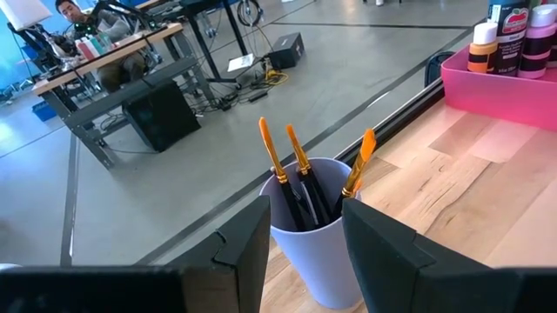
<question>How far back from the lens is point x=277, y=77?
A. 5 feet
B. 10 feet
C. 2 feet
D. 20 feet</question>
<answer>B</answer>
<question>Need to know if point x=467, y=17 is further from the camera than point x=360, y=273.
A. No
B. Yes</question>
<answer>B</answer>
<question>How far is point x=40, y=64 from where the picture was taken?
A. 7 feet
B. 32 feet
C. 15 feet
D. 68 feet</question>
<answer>A</answer>
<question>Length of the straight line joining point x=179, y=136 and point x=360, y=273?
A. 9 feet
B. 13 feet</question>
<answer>A</answer>
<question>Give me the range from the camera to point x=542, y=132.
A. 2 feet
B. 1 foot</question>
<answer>B</answer>
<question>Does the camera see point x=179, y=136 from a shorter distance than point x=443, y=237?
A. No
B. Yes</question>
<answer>A</answer>
